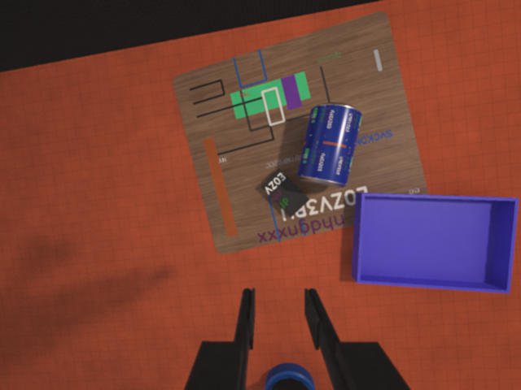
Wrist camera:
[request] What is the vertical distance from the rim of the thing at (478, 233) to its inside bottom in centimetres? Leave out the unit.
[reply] 2.3
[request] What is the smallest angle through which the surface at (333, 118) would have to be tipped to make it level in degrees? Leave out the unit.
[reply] 13
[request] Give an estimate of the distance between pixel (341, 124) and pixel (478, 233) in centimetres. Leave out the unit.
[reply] 29.0
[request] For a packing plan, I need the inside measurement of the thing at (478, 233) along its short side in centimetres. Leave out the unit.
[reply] 13.4
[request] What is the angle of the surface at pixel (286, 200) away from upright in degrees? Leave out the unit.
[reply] 90
